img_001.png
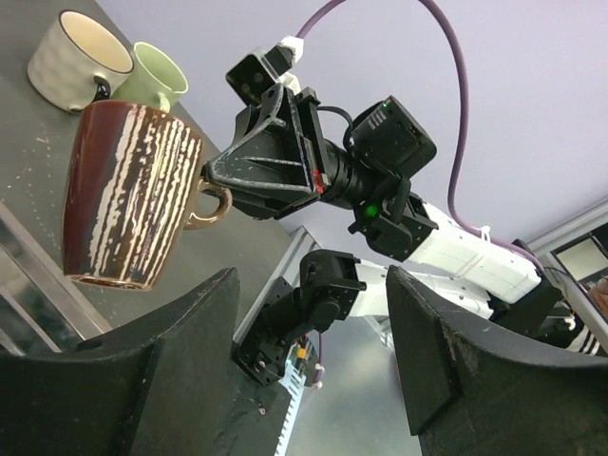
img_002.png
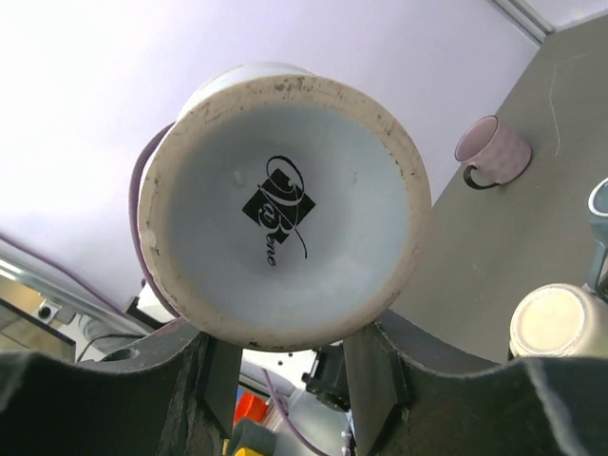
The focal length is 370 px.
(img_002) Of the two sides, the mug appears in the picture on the right.
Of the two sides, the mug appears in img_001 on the left.
